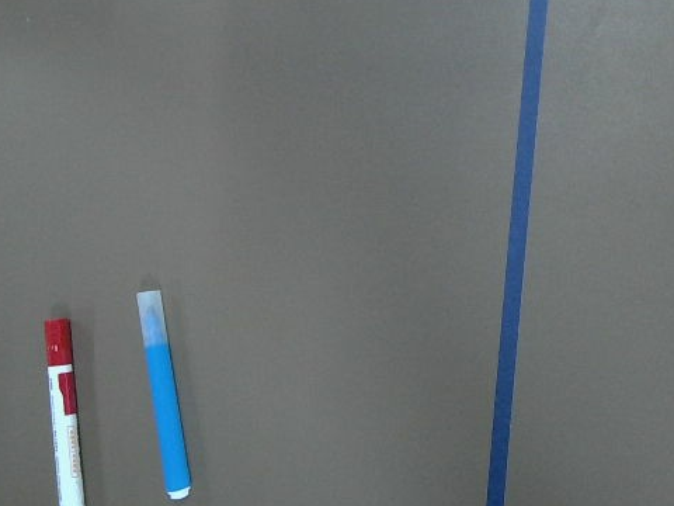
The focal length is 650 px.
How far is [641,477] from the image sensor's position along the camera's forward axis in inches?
14.23

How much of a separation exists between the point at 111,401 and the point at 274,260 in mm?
147

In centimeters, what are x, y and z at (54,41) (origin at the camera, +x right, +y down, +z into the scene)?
(-19.3, -14.4, 44.9)

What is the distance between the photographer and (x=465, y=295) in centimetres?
38.6

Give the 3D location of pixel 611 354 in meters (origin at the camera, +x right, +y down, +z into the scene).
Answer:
(0.157, 0.058, 0.368)

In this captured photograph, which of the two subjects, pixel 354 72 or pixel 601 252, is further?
pixel 354 72

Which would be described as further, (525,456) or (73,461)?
(73,461)

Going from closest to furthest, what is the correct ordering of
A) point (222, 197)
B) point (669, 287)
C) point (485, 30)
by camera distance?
point (669, 287) < point (485, 30) < point (222, 197)

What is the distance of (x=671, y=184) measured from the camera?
1.197ft

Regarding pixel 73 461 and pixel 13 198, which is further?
pixel 13 198

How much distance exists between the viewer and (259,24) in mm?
419

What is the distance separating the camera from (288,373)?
1.333 feet

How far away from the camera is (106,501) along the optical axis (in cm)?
42.9

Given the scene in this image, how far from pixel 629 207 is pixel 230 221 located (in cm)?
24.0

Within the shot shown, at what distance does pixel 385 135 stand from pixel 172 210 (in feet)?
0.482

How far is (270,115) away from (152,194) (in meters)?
0.094

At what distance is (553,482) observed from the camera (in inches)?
14.60

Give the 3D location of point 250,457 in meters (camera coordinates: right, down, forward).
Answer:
(-0.055, 0.131, 0.409)

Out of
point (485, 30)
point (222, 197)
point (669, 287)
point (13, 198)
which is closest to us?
point (669, 287)

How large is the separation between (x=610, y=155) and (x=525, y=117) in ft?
0.172

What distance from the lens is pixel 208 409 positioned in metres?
0.416

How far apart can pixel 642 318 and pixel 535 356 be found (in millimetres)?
63

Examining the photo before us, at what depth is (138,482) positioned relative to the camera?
16.71 inches
